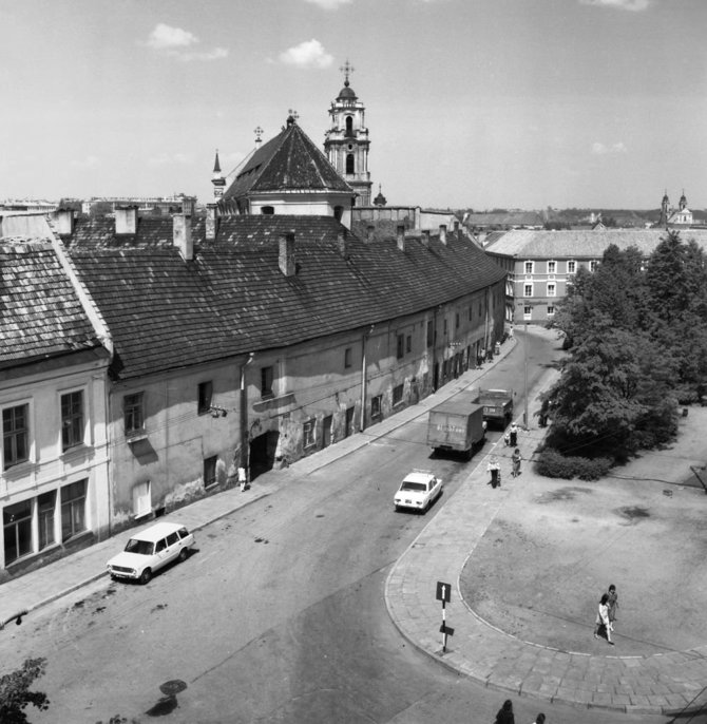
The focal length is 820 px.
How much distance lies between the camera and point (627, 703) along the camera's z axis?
59.4 feet

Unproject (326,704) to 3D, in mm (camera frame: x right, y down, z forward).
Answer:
(-589, 7498, 17906)

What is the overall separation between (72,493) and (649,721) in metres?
17.8

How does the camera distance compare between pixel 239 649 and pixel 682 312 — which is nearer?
pixel 239 649

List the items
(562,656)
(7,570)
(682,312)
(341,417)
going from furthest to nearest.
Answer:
(682,312), (341,417), (7,570), (562,656)

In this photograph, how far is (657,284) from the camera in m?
53.6

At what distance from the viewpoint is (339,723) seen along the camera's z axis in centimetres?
1723

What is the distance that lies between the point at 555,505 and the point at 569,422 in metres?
5.48

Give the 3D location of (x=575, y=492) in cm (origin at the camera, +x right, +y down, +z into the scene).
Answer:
(907, 532, 3341)

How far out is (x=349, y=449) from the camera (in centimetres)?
3900

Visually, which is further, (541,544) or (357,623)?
(541,544)

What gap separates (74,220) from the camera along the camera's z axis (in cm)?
5166

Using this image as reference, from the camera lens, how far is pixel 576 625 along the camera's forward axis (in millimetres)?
21844

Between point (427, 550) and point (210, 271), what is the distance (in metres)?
15.1

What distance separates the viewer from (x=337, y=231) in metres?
54.2

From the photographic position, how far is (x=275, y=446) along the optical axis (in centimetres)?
3547

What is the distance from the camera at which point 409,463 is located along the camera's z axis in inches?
1462

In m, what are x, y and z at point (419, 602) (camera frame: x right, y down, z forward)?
(1.87, 6.81, 23.19)

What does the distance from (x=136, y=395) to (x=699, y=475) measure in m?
23.8

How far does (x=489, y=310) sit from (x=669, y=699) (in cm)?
5204

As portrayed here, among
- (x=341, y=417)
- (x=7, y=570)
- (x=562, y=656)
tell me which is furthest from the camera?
(x=341, y=417)

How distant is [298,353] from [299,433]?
12.0 ft
